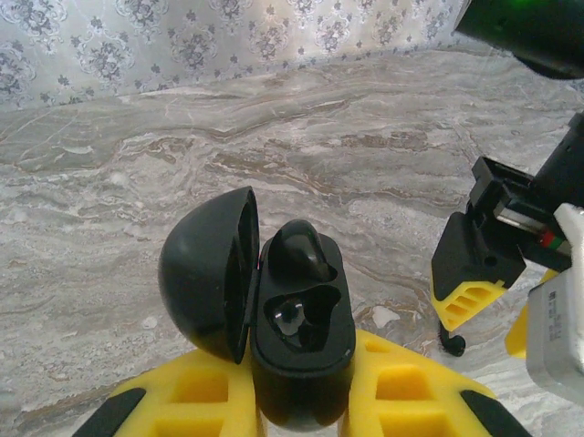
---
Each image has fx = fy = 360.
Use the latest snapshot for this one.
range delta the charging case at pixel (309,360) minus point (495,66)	-59.5 centimeters.
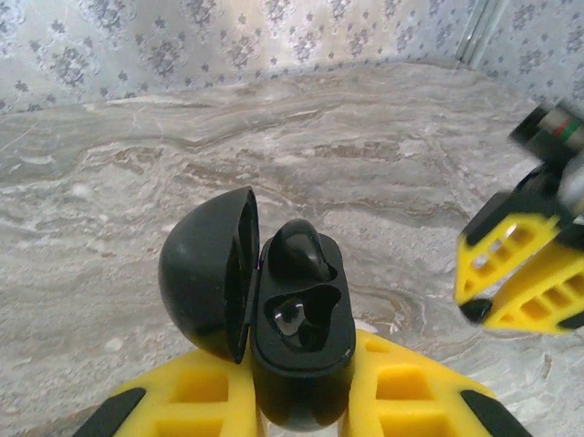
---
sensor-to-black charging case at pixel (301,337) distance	7.0 centimeters.
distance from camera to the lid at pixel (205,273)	6.0 centimeters.
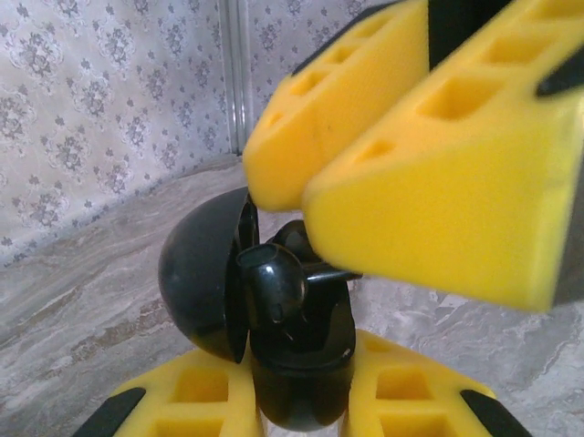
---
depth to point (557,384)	31.6 centimeters.
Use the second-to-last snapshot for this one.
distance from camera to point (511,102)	63.4 centimeters.
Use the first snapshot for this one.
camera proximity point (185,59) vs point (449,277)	Point (449,277).
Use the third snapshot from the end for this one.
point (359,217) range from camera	35.8 centimeters.
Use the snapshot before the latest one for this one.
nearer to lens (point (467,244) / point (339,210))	Point (467,244).
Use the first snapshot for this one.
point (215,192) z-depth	36.2 centimeters.
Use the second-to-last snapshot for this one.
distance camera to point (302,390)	6.0 centimeters.
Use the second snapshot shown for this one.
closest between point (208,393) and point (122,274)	Point (208,393).
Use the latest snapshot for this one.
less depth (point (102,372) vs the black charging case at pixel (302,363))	The black charging case at pixel (302,363).
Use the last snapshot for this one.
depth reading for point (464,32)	9.4 centimeters.
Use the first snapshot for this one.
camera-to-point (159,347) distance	25.3 centimeters.
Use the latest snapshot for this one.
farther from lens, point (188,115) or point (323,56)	Point (188,115).
